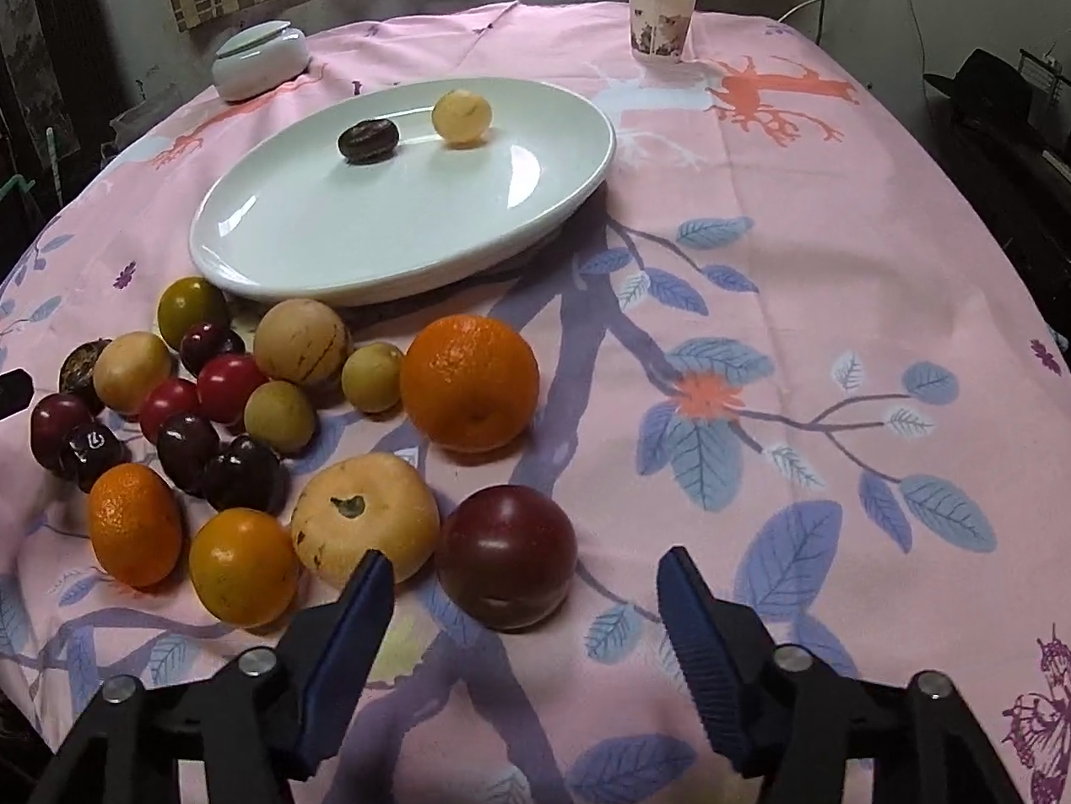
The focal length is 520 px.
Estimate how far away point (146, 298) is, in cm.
26.6
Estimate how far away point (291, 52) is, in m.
0.49
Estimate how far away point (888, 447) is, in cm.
16.0
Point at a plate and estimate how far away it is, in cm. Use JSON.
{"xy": [280, 246], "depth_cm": 26.2}
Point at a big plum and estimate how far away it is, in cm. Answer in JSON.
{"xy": [506, 556], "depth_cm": 12.6}
